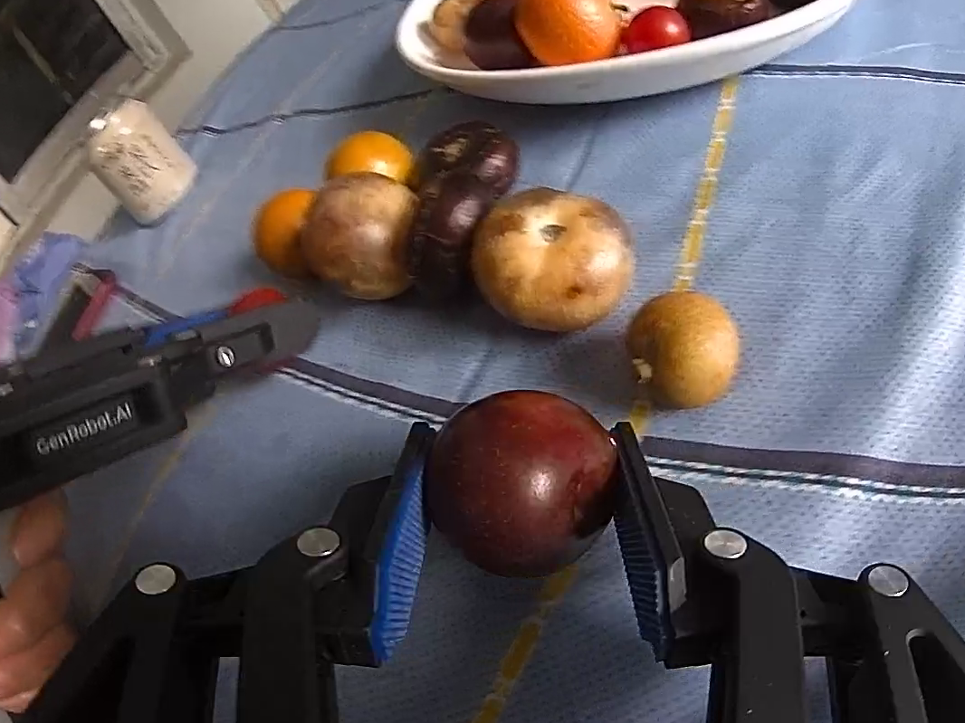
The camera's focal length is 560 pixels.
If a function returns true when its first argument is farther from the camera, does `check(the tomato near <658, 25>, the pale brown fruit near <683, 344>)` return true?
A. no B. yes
B. yes
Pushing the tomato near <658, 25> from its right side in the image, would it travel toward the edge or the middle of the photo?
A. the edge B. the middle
B. the middle
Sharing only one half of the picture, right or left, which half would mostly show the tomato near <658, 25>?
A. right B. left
A. right
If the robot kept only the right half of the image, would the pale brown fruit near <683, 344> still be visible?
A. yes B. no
A. yes
